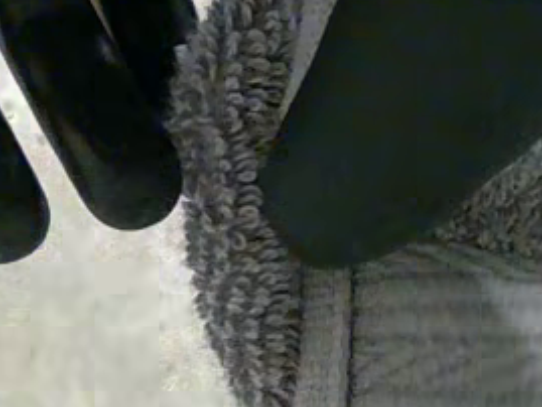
Input: Is the spot at column 131, row 293 less than 100 cm out from the lens? (Y/N)
Output: Y
Input: Is the spot at column 15, row 329 less than 100 cm out from the lens? (Y/N)
Output: Y
Input: Is the spot at column 172, row 299 less than 38 cm out from the lens? (Y/N)
Output: N
Input: Is the spot at column 148, row 240 less than 40 cm out from the lens? (Y/N)
Output: N
Input: Let me check the distance from the spot at column 15, row 329 to the spot at column 131, row 293. Report lengths in cm. Just the number.
Output: 8.9
